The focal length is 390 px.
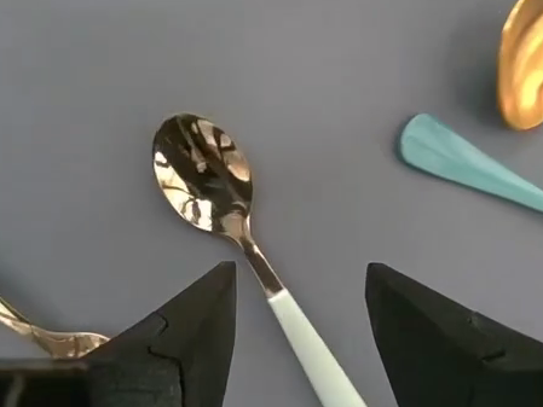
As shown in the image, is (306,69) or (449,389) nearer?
(449,389)

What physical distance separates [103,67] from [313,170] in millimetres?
76

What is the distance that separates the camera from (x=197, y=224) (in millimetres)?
129

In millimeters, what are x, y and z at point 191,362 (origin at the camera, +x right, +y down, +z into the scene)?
(-13, 26, 63)

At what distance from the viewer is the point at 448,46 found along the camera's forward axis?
0.468 ft

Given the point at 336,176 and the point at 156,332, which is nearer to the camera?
the point at 156,332

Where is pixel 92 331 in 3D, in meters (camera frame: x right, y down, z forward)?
(-0.060, 0.043, 0.130)

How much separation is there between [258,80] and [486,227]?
106mm

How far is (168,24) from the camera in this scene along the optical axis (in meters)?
0.123

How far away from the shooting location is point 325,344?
145mm

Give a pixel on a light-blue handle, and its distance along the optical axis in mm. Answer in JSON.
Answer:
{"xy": [481, 170], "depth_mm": 149}

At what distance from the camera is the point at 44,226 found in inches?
4.84

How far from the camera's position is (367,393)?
154 millimetres

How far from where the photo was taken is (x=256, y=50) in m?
0.130

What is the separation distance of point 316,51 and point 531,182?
10.2 centimetres

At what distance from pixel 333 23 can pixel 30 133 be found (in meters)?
0.104

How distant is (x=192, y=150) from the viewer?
126 mm

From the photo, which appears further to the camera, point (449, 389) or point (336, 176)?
point (336, 176)
